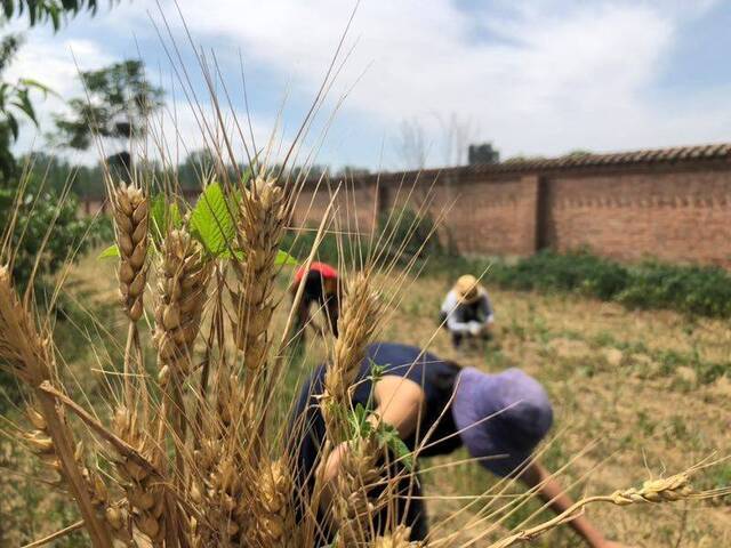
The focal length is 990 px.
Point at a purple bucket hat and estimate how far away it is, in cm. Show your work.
Position in the image: (504, 419)
Edges: (473, 368), (520, 467)
Span in the image = √((520 - 473)² + (467 - 368)²) = 110 px
Real span ≈ 30.1 cm
Depth = focal length × real span / span in the image = 990 × 30.1 / 110 = 270.9 cm
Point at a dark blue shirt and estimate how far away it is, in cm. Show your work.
Position in the image: (424, 434)
Edges: (294, 441), (454, 388)
Span in the image = √((454 - 294)² + (441 - 388)²) = 169 px
Real span ≈ 44.6 cm
Depth = focal length × real span / span in the image = 990 × 44.6 / 169 = 261.3 cm
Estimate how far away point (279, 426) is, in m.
1.628
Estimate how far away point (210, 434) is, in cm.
154.3
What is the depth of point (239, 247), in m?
1.562
